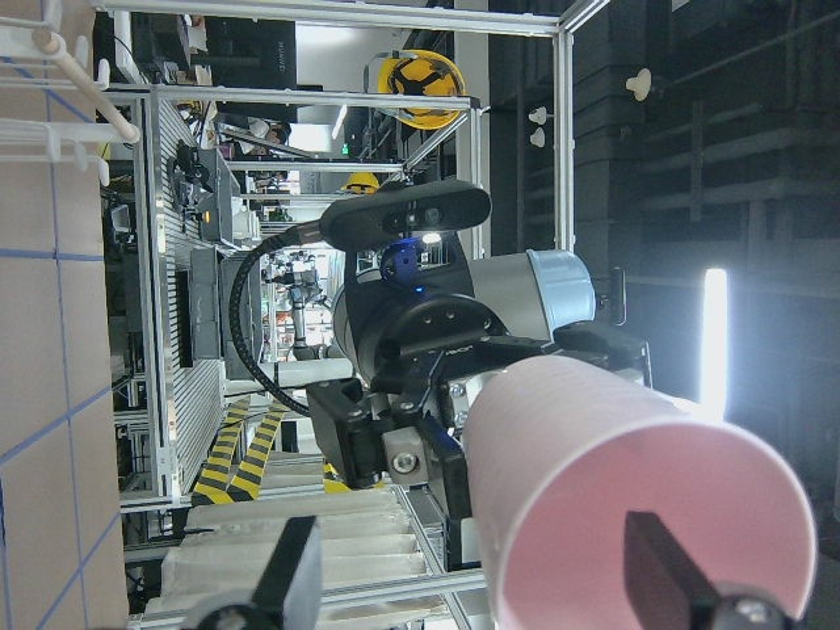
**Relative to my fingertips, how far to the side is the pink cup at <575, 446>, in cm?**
right: 2.0 centimetres

